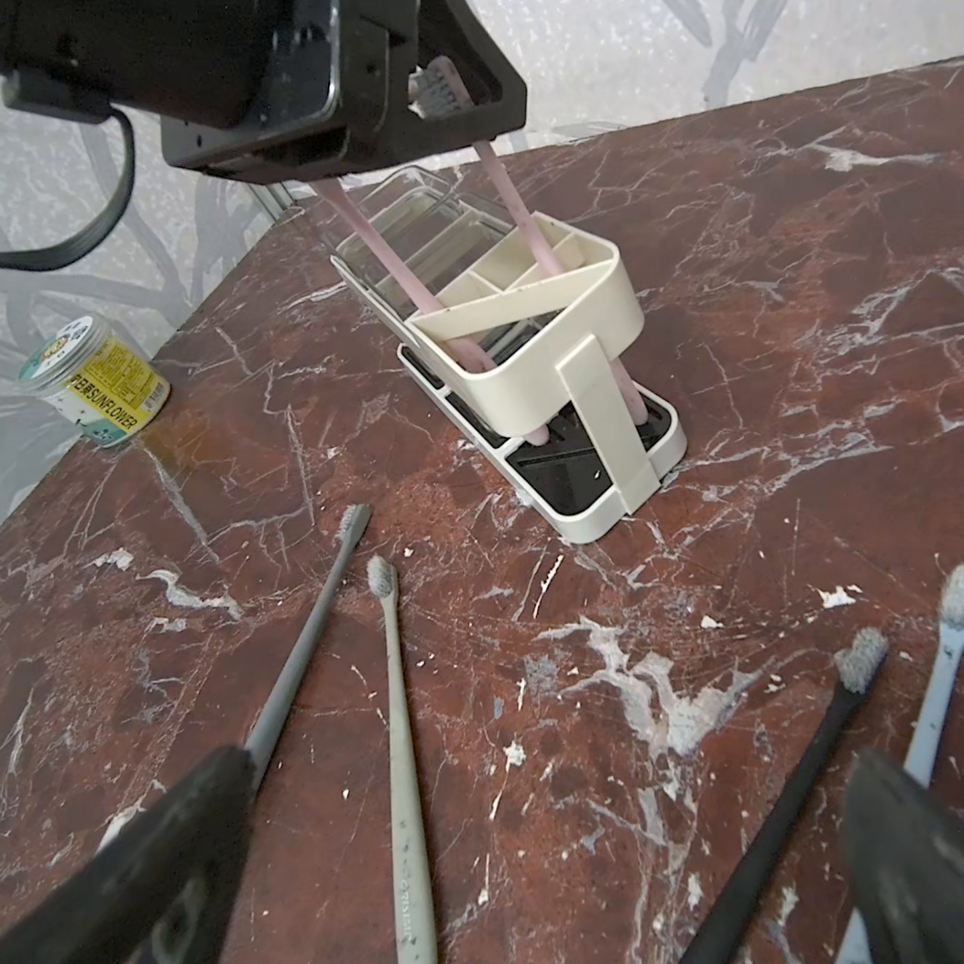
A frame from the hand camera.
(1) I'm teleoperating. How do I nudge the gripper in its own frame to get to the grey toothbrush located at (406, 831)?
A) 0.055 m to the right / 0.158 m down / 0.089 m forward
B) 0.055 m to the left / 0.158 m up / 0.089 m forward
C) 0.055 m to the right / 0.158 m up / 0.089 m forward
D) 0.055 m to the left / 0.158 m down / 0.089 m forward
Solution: D) 0.055 m to the left / 0.158 m down / 0.089 m forward
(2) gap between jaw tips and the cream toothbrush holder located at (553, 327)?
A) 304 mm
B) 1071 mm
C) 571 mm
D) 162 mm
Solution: D) 162 mm
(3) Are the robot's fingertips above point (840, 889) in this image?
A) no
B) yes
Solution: B) yes
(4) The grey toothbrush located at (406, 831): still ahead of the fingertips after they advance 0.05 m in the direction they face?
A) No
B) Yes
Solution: B) Yes
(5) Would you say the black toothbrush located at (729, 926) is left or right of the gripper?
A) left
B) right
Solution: B) right
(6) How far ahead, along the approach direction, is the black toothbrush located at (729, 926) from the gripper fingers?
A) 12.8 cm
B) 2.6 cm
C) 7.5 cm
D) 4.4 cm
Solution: D) 4.4 cm
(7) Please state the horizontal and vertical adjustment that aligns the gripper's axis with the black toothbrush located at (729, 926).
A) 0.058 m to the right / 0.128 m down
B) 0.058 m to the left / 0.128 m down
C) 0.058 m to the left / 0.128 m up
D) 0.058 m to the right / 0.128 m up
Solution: A) 0.058 m to the right / 0.128 m down
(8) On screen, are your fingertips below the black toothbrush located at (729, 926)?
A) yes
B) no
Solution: B) no
